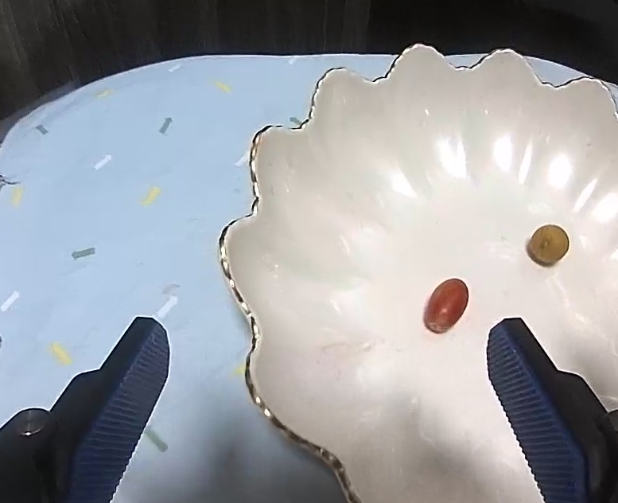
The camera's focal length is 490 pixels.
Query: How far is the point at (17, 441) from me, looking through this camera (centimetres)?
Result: 7.0
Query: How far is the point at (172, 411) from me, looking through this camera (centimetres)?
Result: 22.1
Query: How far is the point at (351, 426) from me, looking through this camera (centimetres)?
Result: 19.7
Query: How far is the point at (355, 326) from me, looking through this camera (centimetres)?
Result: 24.2
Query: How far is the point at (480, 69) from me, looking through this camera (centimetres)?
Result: 27.9
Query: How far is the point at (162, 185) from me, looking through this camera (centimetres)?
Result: 29.7
